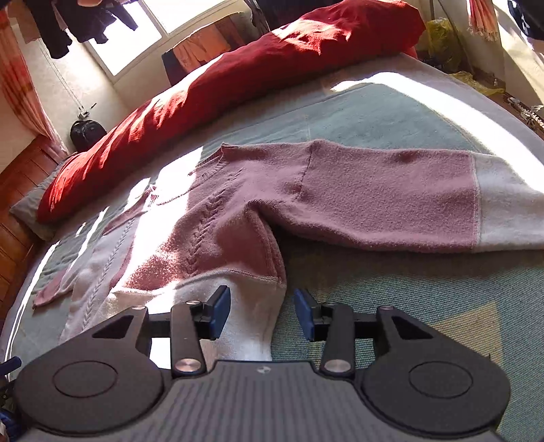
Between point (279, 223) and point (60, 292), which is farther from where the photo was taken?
point (60, 292)

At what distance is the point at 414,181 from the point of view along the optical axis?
20.2cm

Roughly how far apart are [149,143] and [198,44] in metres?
1.215

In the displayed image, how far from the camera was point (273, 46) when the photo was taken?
530 mm

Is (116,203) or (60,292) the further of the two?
(116,203)

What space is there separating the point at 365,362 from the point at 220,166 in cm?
34.1

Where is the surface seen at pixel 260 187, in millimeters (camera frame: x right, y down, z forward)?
(-3, -55, 293)

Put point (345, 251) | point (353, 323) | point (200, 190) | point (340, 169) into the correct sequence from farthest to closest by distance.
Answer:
1. point (200, 190)
2. point (340, 169)
3. point (345, 251)
4. point (353, 323)

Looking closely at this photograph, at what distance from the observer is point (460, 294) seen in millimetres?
129

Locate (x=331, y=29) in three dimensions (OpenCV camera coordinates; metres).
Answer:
(0.177, -0.528, 0.478)

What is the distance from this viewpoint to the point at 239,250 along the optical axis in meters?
0.224

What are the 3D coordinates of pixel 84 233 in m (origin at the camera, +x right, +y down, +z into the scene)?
(-0.556, -0.002, 0.649)

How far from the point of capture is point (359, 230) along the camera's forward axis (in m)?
0.198

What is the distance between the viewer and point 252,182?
0.305 meters

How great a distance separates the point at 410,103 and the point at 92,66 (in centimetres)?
299.0

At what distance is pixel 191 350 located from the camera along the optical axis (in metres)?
0.064

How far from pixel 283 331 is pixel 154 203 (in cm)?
35.3

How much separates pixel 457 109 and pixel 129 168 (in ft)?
2.818

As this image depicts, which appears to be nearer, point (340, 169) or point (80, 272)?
point (340, 169)

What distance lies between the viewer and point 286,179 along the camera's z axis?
28.0 centimetres

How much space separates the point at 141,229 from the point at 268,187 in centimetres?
23.4

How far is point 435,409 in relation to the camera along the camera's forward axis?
35 millimetres

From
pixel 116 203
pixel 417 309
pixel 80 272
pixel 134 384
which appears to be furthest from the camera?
pixel 116 203
